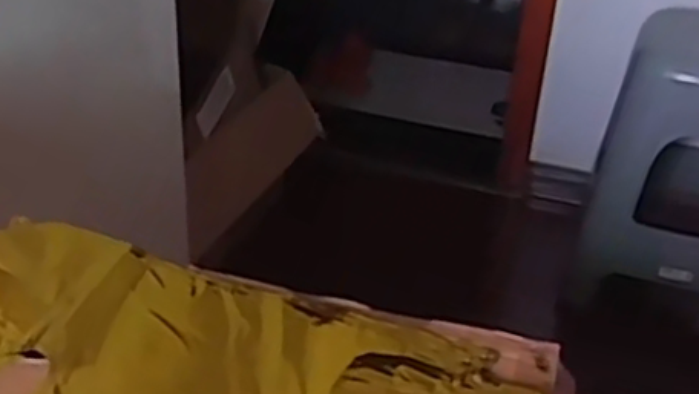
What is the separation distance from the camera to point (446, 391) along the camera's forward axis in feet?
1.837

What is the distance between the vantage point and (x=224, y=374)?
568 millimetres

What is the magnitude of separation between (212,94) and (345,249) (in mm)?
652

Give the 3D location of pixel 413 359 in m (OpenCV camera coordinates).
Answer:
(0.038, 0.100, 0.586)

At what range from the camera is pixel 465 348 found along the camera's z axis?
1.988ft

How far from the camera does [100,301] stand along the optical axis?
61.4cm

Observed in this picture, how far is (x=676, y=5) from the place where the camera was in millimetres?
2359

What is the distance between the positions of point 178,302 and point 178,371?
71 millimetres

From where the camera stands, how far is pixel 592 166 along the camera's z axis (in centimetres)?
262.2

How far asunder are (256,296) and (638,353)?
1.747 m

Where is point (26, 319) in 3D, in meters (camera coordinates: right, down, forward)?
(-0.209, 0.079, 0.596)

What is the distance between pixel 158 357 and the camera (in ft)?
1.872

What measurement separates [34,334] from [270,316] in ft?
0.496

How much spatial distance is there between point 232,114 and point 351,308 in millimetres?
1392

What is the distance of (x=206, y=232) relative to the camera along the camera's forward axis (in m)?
2.092

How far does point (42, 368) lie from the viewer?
55.9 centimetres

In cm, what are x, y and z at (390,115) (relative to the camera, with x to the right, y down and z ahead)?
(12.3, -25.3, 297.9)
